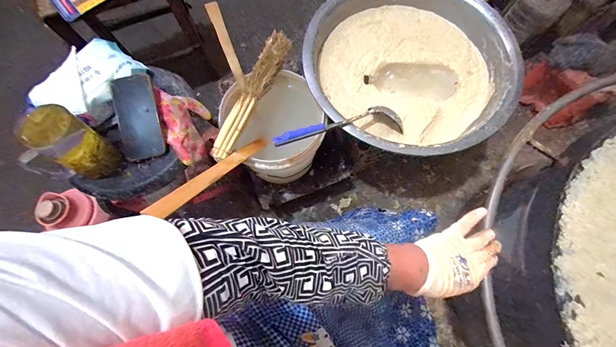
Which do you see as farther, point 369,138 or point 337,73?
point 337,73

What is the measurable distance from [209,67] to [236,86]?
0.468m

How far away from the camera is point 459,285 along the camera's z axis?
36.7cm

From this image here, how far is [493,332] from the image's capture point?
40.6 cm

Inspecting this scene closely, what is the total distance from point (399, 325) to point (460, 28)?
0.797 m

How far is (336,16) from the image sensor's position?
30.08 inches

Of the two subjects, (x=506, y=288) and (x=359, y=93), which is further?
(x=359, y=93)

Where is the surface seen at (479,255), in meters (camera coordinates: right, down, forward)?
(0.254, 0.121, 0.400)

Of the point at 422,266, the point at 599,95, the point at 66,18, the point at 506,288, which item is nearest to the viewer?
the point at 422,266

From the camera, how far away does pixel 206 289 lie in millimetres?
216

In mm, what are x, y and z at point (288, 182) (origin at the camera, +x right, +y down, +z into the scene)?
(-59, 27, 827)

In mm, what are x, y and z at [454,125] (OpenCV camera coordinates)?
(394, -130, 730)

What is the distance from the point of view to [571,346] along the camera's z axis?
0.374 m

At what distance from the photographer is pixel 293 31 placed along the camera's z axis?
125.0cm

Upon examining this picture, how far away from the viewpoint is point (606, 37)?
101.4cm

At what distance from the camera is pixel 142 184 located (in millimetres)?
517

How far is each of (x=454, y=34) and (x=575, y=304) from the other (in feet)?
2.293

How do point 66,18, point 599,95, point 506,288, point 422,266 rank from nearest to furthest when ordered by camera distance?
point 422,266, point 506,288, point 66,18, point 599,95

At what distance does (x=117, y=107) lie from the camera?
21.09 inches

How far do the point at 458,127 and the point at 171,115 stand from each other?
2.308 feet

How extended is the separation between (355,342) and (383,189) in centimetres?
59.7

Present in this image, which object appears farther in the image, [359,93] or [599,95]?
[599,95]

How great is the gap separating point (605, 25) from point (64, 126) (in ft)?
5.044
